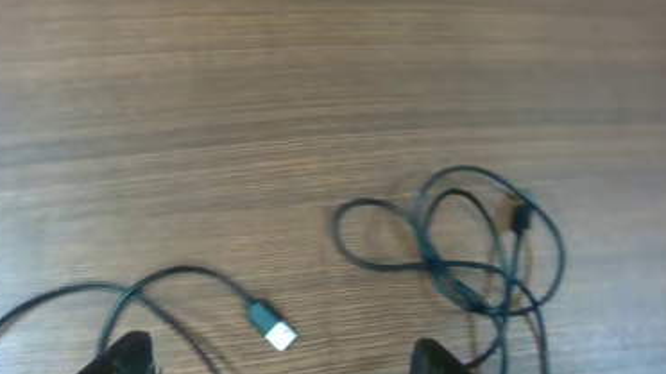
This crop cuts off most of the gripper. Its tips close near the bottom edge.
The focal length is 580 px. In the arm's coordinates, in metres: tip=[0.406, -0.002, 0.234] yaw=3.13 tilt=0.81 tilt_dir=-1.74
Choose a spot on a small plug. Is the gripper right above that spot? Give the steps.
Small plug: pixel (274, 328)
Spot straight below the gripper: (213, 365)
Error right in the image ≈ 0.033 m
Error up in the image ≈ 0.019 m
Image right, in the arm's axes = (cos(yaw), sin(yaw)) = (cos(3.13), sin(3.13)) = (-1.000, 0.012)
Image up, in the arm's axes = (-sin(yaw), cos(yaw)) = (-0.012, -1.000)
Move = error right × image right + error up × image up = 0.033 × (-1.000, 0.012) + 0.019 × (-0.012, -1.000) = (-0.033, -0.019) m
Target = tip + move = (0.406, -0.002) + (-0.033, -0.019) = (0.373, -0.021) m
Length of the move = √((-0.033)² + (-0.019)²) = 0.038 m
Lined up (within 0.02 m)? 0.038 ≥ 0.02, so no
